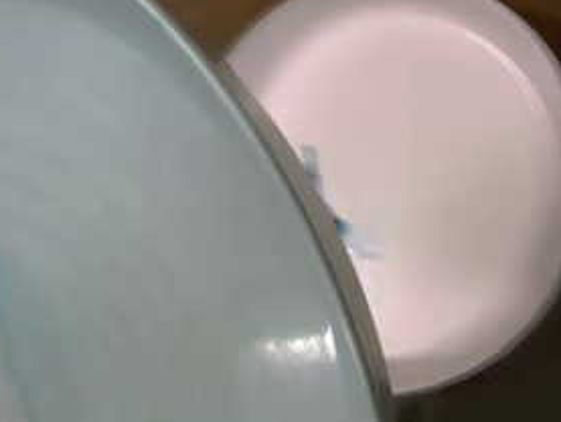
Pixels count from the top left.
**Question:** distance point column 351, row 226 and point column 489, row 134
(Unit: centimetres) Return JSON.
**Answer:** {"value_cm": 7.6}

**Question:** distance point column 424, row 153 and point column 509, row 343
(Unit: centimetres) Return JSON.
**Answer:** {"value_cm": 9.4}

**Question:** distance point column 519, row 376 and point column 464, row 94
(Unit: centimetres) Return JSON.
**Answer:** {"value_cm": 12.4}

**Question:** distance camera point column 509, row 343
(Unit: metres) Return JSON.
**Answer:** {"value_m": 0.249}

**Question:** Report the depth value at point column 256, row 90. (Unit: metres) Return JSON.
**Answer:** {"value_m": 0.322}

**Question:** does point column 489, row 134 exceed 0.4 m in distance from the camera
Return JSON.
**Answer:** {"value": false}

